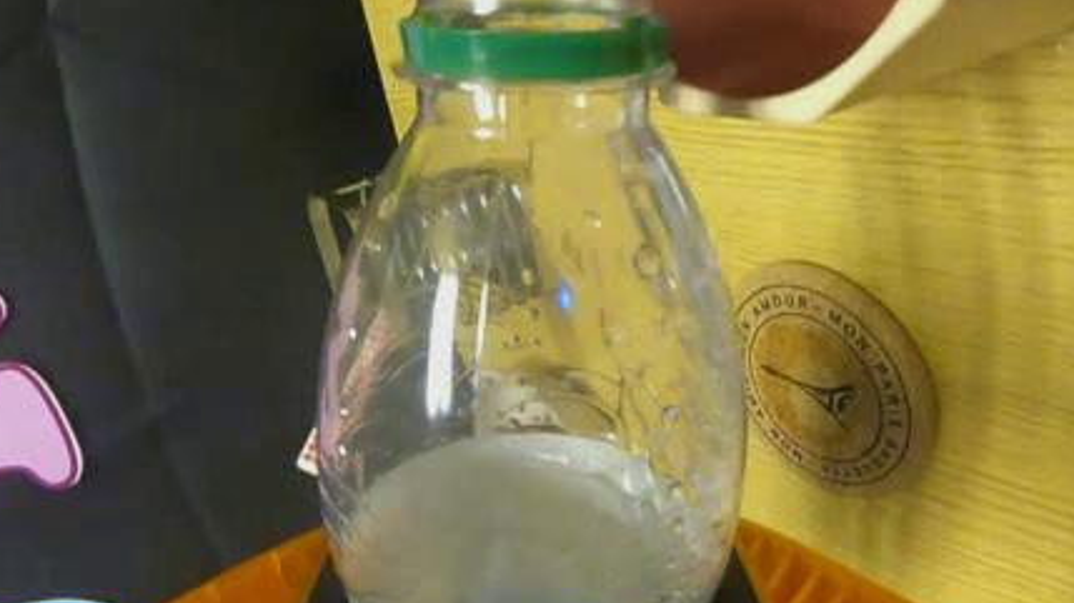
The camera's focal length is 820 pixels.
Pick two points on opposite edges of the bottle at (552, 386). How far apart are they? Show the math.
Physical span ≈ 5.2 cm
Edge pixels: (321, 386), (742, 386)
Apparent span = 742 - 321 = 421 px
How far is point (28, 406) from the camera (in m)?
0.502
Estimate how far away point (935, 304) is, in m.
0.205
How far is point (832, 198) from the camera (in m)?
0.229
